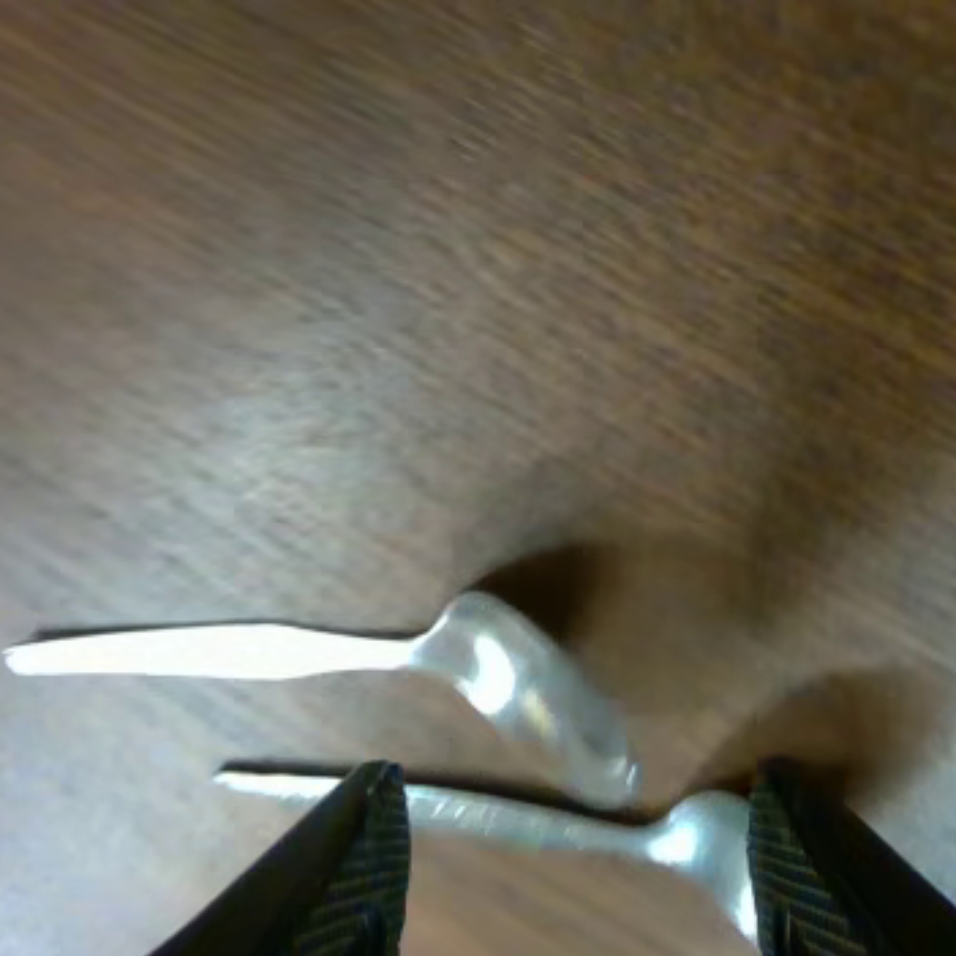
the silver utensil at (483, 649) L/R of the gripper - left
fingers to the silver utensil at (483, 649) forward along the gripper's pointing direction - 31 mm
